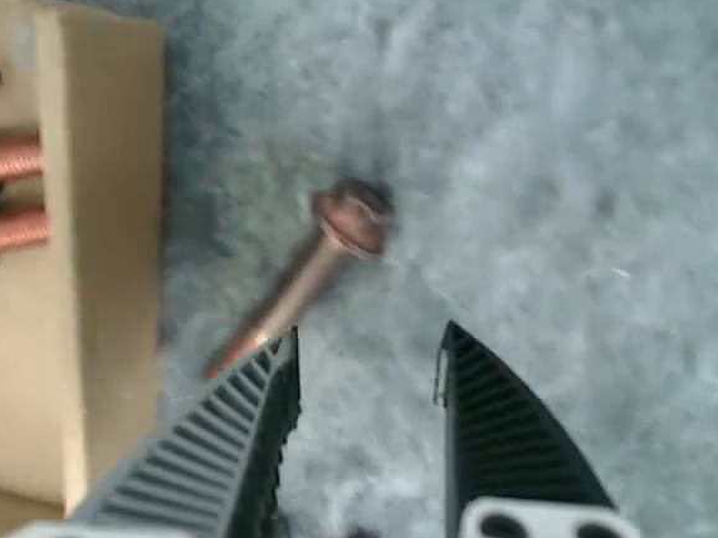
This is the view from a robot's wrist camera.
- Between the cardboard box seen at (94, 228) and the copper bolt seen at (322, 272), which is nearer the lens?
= cardboard box
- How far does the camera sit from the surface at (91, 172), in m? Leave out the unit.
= 0.122
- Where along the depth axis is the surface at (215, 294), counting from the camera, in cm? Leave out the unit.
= 15.8
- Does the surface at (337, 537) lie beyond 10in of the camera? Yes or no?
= no
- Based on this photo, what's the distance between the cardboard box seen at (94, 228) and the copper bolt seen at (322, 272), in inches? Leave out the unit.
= 2.1
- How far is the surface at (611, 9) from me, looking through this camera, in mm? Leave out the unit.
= 124
